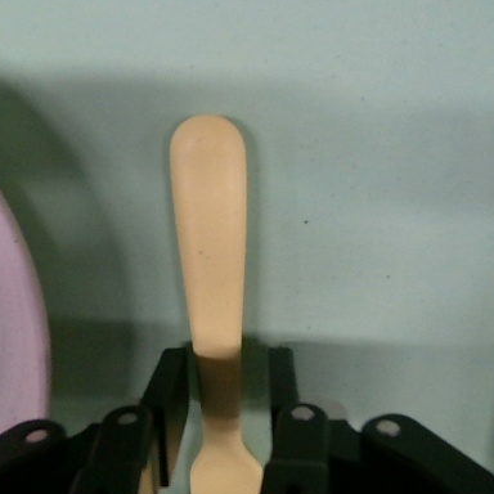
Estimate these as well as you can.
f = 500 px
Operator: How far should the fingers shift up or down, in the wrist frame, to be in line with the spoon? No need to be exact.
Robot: Up 8 cm.
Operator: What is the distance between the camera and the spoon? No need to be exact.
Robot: 13 cm.
